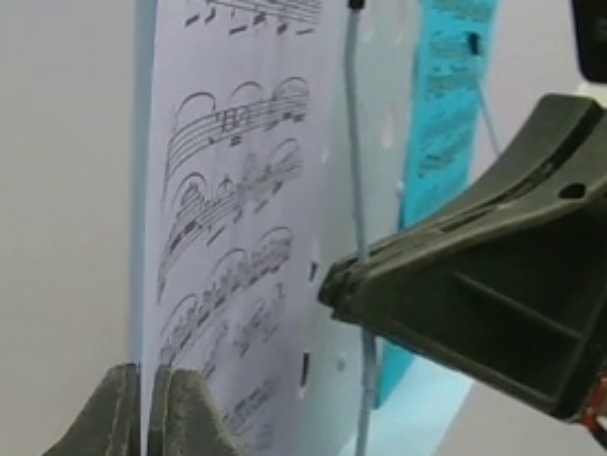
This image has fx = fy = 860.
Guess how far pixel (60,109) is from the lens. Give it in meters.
0.73
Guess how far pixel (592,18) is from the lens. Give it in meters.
0.33
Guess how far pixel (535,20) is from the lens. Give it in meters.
0.87
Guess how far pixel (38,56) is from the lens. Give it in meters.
0.69
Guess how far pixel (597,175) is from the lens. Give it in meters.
0.27
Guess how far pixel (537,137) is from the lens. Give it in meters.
0.30
